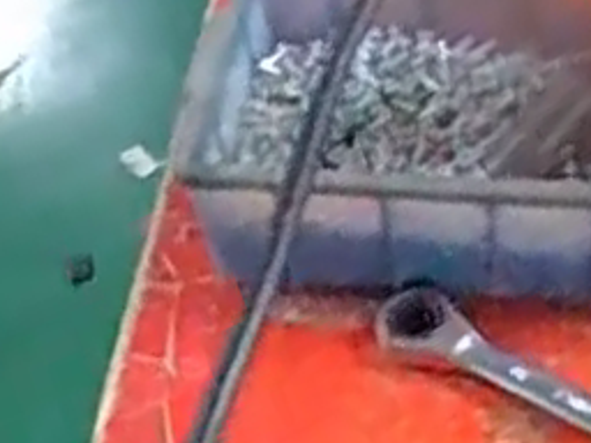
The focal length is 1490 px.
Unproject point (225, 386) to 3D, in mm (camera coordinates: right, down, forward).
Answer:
(-15, 35, 311)

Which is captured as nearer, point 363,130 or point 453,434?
point 453,434

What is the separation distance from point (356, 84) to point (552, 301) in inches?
3.60

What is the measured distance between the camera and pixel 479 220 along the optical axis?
1.284ft

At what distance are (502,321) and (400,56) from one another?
91mm

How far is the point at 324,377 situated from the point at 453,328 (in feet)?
0.13

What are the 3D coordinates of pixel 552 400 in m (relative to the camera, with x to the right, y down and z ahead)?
(0.068, 0.047, 0.388)

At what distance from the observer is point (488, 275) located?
0.41 m

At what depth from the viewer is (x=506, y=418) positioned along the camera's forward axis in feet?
1.29

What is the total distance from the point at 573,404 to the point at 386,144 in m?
0.10

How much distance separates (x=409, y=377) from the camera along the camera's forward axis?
41.0cm

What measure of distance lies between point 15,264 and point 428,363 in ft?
3.69

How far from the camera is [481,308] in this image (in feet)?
1.38

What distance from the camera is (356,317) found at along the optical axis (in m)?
0.42

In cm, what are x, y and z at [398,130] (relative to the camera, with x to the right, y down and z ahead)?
(3.1, -2.7, 44.2)

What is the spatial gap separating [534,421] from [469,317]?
0.04 meters

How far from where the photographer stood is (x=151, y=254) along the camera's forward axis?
0.45 m

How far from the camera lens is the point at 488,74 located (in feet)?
1.47

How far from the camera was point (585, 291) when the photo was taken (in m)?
0.41
